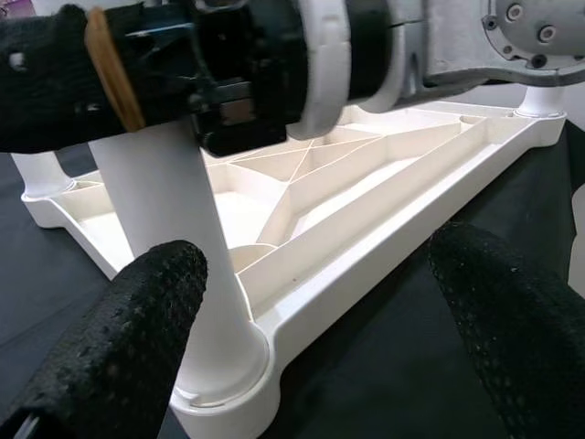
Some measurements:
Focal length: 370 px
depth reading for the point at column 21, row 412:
5 centimetres
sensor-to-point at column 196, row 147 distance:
12 centimetres
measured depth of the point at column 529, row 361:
7 centimetres
